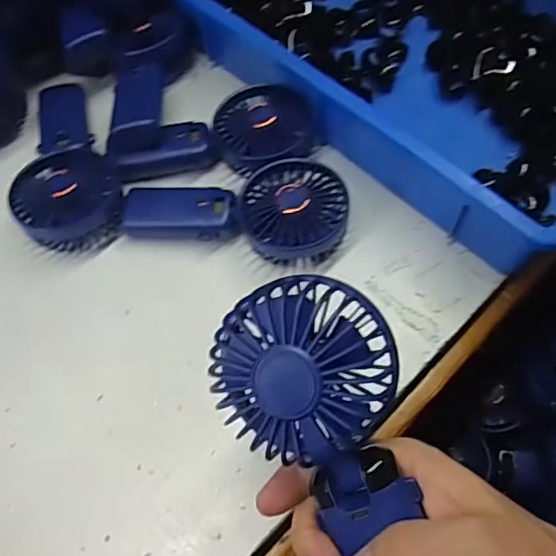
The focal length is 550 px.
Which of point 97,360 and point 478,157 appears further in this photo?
point 478,157

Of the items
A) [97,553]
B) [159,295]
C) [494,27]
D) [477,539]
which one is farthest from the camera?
[494,27]

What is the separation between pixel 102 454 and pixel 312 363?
217 millimetres

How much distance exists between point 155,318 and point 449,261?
0.786 ft

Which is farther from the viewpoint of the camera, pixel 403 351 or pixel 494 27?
pixel 494 27

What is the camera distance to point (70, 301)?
0.440 meters

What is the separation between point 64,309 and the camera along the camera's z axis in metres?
0.438

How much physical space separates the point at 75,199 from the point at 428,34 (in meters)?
0.377

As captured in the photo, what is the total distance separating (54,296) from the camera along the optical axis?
1.457 feet

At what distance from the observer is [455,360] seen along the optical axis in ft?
1.402

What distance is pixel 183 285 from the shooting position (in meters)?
0.443

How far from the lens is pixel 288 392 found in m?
0.239

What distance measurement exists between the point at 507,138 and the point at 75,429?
0.430 meters

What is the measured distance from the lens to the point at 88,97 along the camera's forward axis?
21.55 inches

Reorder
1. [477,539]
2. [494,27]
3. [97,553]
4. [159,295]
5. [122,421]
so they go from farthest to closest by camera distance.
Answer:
[494,27]
[159,295]
[122,421]
[97,553]
[477,539]

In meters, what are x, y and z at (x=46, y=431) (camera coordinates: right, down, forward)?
(-0.164, 0.109, 0.388)

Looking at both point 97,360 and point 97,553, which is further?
point 97,360

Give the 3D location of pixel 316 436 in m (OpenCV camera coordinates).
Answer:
(0.017, 0.069, 0.238)

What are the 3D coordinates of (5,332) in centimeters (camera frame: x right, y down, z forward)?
(-21.6, 4.3, 43.5)

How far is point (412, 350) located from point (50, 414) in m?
0.269

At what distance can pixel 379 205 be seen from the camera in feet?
1.583

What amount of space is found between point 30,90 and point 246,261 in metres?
0.285

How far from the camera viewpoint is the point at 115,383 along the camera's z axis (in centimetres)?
40.3
